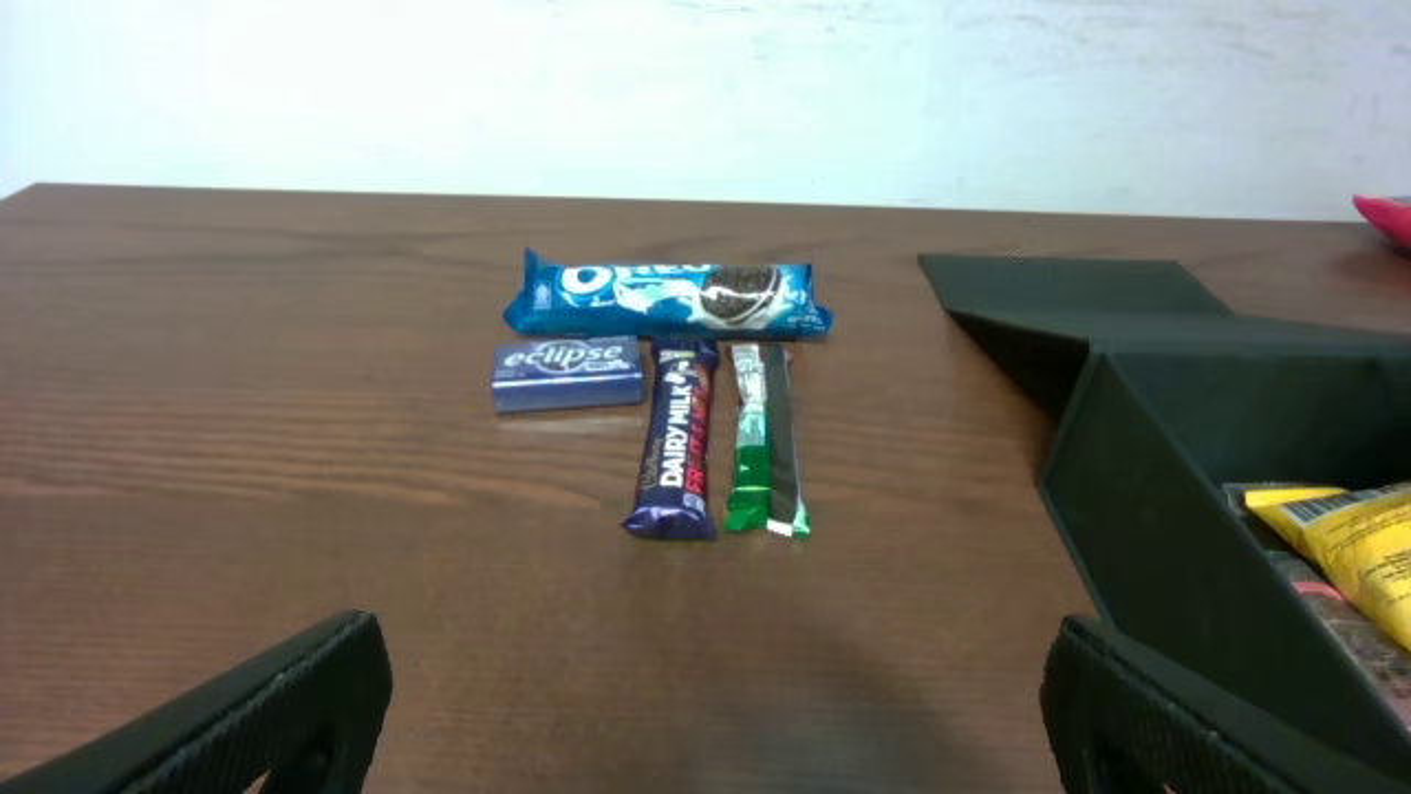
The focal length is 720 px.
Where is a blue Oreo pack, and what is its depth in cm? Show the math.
Location: (713, 301)
Endpoints: (521, 292), (812, 297)
Span in the image = √((812 - 521)² + (297 - 292)²) = 291 px
Physical span ≈ 16.9 cm
Depth = focal length · physical span / span in the image = 720 · 16.9 / 291 = 41.8 cm
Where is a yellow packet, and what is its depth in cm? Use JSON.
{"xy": [1345, 528], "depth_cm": 29.8}
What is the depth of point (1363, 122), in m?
0.590
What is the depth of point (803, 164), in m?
0.619
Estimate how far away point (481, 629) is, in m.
0.279
